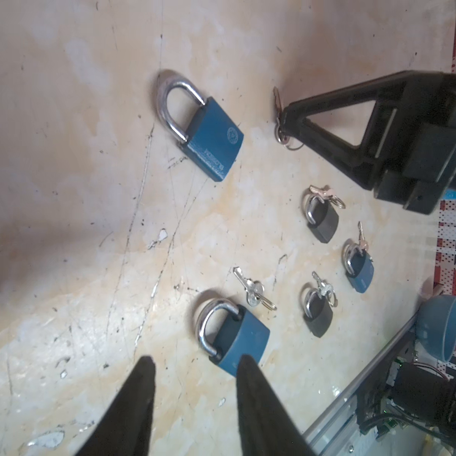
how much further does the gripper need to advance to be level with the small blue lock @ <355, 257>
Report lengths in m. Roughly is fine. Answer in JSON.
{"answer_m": 0.20}
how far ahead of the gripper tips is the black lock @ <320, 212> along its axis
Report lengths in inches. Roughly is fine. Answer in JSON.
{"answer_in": 7}
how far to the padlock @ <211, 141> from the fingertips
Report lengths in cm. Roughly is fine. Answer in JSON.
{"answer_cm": 12}
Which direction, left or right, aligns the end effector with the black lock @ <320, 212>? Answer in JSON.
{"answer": "right"}
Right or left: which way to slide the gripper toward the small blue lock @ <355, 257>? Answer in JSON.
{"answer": "right"}
